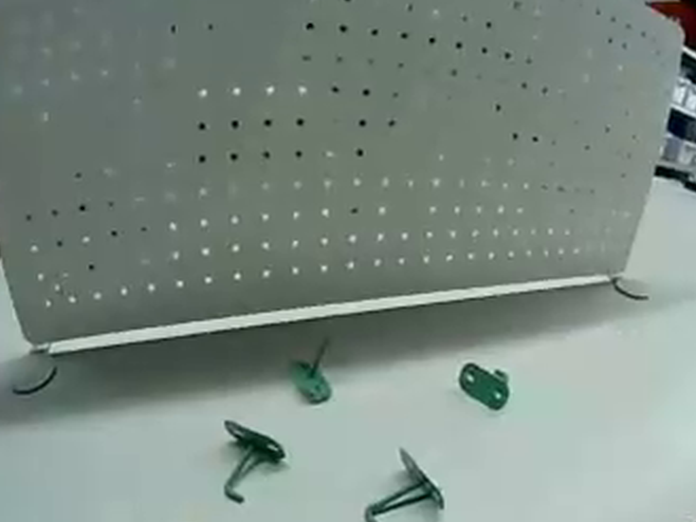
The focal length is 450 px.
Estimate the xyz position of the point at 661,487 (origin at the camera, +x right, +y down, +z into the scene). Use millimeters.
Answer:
(209, 153, 221)

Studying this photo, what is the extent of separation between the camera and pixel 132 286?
1.158ft

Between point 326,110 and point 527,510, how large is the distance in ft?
1.05

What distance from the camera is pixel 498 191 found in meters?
0.42

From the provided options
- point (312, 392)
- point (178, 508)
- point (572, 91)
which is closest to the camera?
point (178, 508)

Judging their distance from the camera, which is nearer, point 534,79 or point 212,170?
point 212,170

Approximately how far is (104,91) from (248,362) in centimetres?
24.5

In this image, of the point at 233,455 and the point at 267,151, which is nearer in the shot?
the point at 233,455

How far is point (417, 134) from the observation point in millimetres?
375

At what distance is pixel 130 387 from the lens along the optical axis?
31.7 centimetres

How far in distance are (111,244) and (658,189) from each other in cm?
166.7

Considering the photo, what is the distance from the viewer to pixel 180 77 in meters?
0.30

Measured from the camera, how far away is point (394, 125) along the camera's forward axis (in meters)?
0.37

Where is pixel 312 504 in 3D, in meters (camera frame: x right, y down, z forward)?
(-0.026, 0.137, 0.231)

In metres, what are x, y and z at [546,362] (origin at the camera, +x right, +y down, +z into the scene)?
(0.175, 0.089, 0.361)

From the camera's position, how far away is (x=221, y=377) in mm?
336

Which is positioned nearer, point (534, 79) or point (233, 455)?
point (233, 455)

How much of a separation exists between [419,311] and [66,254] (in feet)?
1.10

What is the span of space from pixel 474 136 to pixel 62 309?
1.316 ft

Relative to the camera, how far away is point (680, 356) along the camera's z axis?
14.54 inches

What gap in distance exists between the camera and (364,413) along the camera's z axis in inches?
11.97

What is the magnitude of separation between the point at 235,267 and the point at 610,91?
423mm

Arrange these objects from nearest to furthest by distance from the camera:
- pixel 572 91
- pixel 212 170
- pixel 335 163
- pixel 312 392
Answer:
pixel 312 392 → pixel 212 170 → pixel 335 163 → pixel 572 91
